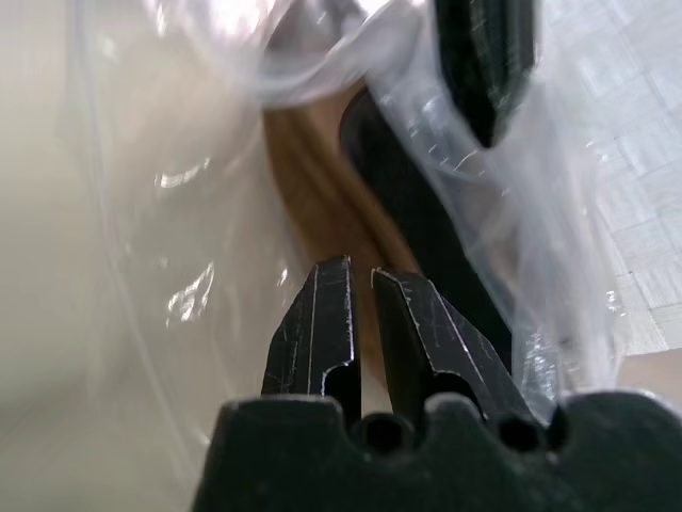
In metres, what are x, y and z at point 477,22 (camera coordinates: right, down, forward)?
(0.041, -0.066, 0.119)

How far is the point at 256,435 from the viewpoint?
0.179 feet

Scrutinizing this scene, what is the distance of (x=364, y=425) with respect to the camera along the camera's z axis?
62 millimetres

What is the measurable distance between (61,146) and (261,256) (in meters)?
0.075

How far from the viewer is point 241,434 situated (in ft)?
0.180

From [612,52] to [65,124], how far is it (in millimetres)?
300

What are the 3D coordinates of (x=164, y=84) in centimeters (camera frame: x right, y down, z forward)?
(-6.5, -6.5, 16.0)

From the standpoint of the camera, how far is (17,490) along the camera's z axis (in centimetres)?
10.5

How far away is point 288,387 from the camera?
0.063 m

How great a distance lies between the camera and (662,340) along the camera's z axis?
290 millimetres

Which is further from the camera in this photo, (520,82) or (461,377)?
(520,82)

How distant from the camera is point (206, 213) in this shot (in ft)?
0.513

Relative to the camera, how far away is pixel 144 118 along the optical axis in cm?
15.2

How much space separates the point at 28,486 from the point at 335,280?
97 mm

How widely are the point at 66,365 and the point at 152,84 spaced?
4.08 inches

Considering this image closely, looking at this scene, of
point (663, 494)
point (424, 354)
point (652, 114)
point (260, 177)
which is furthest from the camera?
point (652, 114)

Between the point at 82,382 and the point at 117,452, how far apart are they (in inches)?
0.88

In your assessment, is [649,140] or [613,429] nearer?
[613,429]

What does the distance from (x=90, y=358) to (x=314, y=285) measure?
0.080 m

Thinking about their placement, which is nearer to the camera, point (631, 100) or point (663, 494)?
point (663, 494)

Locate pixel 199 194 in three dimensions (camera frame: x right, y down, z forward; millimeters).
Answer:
(-51, -23, 157)

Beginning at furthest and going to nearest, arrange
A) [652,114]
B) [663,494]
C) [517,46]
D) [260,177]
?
[652,114], [260,177], [517,46], [663,494]

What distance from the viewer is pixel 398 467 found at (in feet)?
0.169
